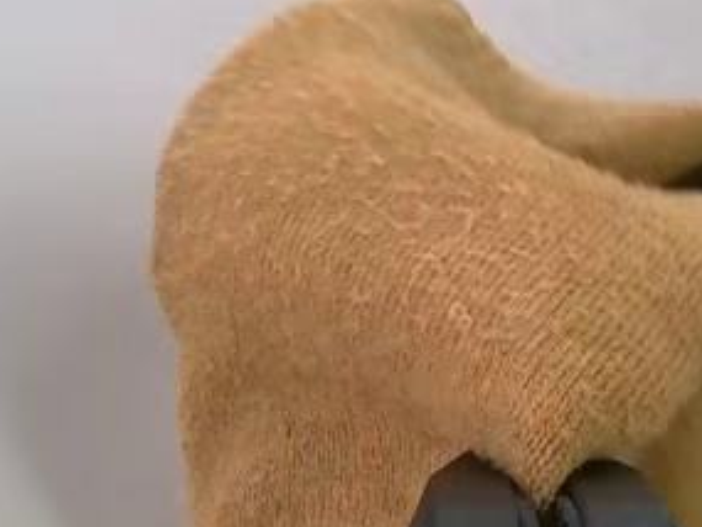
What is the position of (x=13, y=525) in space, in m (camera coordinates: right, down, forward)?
(-0.052, 0.040, 0.148)

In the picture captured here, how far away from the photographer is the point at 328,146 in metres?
0.111

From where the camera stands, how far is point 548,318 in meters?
0.087

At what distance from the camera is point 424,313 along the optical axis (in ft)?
0.312

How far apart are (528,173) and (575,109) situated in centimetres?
5.7

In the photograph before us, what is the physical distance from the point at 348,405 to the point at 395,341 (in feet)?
0.047

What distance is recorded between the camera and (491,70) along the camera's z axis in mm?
148

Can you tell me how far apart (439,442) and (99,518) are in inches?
2.98

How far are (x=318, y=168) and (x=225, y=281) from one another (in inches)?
0.72

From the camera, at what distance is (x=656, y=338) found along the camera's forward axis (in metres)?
0.088

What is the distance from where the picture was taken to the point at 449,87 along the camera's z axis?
5.21 inches

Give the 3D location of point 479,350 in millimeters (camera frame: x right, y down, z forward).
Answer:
(12, 8, 89)

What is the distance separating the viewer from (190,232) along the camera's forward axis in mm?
122

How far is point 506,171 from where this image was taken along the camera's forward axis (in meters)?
0.101

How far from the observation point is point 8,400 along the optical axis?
6.50 inches

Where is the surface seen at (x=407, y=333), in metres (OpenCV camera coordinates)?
(0.006, 0.007, 0.097)
